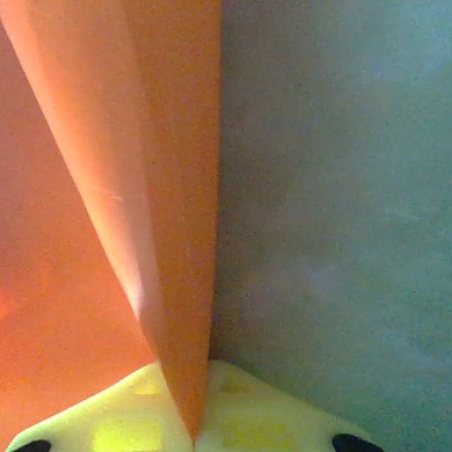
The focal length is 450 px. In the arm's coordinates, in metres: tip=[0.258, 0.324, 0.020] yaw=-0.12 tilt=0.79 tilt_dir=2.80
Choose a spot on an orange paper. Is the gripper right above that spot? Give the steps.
Orange paper: at (42, 65)
Spot straight below the gripper: (211, 374)
Gap right in the picture ≈ -0.042 m
Gap up in the picture ≈ 0.065 m
Picture right, in the arm's axes = (cos(yaw), sin(yaw)) = (cos(-0.12), sin(-0.12)) = (0.993, -0.120)
Picture up, in the arm's axes = (-sin(yaw), cos(yaw)) = (0.120, 0.993)
Move = gap right * picture right + gap up * picture up = -0.042 * (0.993, -0.120) + 0.065 * (0.120, 0.993) = (-0.034, 0.070) m
New position = tip + move = (0.258, 0.324) + (-0.034, 0.070) = (0.224, 0.394) m
Length of the move = sqrt((-0.034)^2 + 0.070^2) = 0.078 m
Lined up (within 0.02 m)? 0.078 >= 0.02, so no
